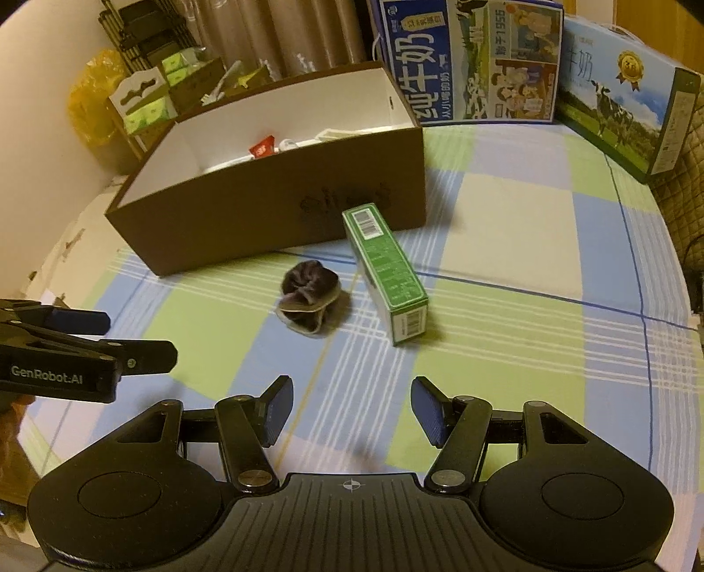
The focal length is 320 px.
<question>Which one is more in the foreground, pixel [377, 87] or pixel [96, 420]? Use a full sentence.</question>
<answer>Comparing pixel [377, 87] with pixel [96, 420], the nearer to the camera is pixel [96, 420].</answer>
<question>Which one is farther, camera-wise: pixel [515, 58] or pixel [126, 382]? Use a full sentence.</question>
<answer>From the camera's viewpoint, the farther of pixel [515, 58] and pixel [126, 382] is pixel [515, 58].</answer>
<question>Please compute the straight-line distance between pixel [96, 420] and pixel [315, 372]. Use centimeters. Tell me briefly.</question>
<answer>Straight-line distance, pixel [96, 420] to pixel [315, 372]: 26.6 cm.</answer>
<question>Pixel [520, 398] is how far from pixel [377, 87]? Use centimeters. Use a full sentence.</question>
<answer>The estimated distance from pixel [520, 398] to pixel [377, 87] is 44.6 cm.</answer>
<question>how far between pixel [303, 264] and pixel [515, 58]
Use centimeters. Use a full sentence.</question>
<answer>The distance from pixel [303, 264] to pixel [515, 58] is 43.4 cm.</answer>
<question>Depth estimate for pixel [315, 372], please. Use centimeters. Use a full sentence.</question>
<answer>The picture puts pixel [315, 372] at a depth of 27.0 cm.</answer>
<question>I'm checking: pixel [303, 264] further than 20 cm from the camera?</question>
<answer>yes</answer>
